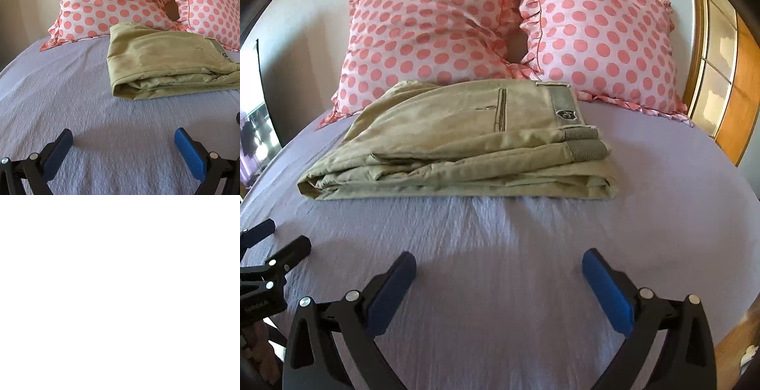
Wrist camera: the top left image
Is it the surface at (x=69, y=137) or the bed at (x=65, y=96) that's farther from the camera?
The bed at (x=65, y=96)
Compute the depth of the surface at (x=132, y=136) in camera coordinates.
11.6cm
Which object has the greater depth, the surface at (x=105, y=171) or the surface at (x=87, y=43)?
The surface at (x=87, y=43)
So how far away from us is the surface at (x=93, y=180) in this picture?
8.6cm
So how far away from us is the surface at (x=98, y=179) in this picture?
8.7cm
